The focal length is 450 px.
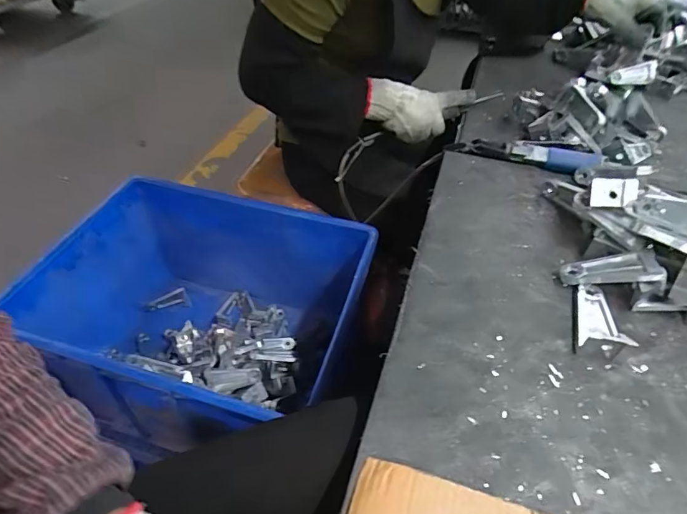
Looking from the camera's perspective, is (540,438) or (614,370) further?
(614,370)

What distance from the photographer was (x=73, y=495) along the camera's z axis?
0.861 feet

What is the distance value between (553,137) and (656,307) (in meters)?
0.32

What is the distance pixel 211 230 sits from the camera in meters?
0.95

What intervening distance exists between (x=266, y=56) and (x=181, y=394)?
0.50 meters

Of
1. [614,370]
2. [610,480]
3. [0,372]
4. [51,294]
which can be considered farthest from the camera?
[51,294]

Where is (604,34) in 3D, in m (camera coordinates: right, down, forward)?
(0.584, -0.498, 1.024)

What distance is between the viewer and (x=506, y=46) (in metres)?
1.02

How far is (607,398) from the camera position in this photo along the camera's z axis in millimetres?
403

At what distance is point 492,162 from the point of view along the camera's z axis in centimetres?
66.9

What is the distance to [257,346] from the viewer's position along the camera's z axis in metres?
0.84

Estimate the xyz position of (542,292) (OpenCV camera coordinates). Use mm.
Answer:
(221, 40, 497)

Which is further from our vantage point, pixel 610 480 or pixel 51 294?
pixel 51 294

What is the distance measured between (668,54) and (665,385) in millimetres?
865

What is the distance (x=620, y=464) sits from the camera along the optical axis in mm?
359

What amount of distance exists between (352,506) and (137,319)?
0.85 metres

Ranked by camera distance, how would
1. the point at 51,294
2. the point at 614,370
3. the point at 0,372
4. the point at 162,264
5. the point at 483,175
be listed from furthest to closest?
the point at 162,264 > the point at 51,294 > the point at 483,175 > the point at 614,370 > the point at 0,372

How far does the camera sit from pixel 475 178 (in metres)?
0.64

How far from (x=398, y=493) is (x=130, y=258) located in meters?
0.89

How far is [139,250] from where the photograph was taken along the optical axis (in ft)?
3.31

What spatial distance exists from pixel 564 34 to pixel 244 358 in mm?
1057

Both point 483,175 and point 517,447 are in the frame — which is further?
point 483,175

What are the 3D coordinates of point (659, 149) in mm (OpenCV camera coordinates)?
(514, -174, 736)
